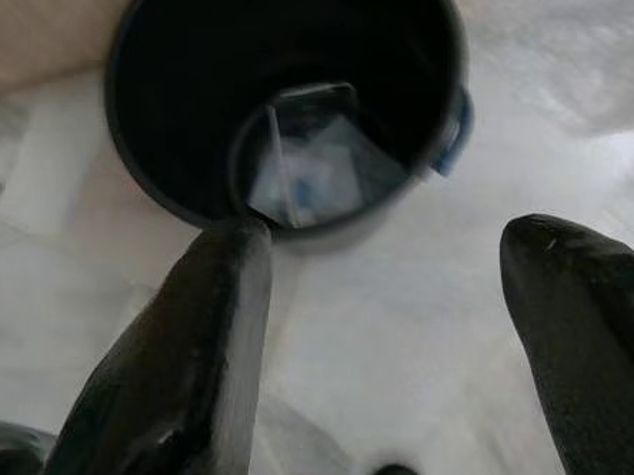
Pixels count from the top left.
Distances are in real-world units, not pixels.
The distance separating pixel (493,59) and pixel (520,283) is roughly 695 mm.
For pixel (420,256) versus pixel (142,149), the deeper object is pixel (420,256).
The distance from the camera to pixel (177,313) is 67 mm.
Pixel (177,313) lies at a distance from pixel (420,256) of about 643 mm.
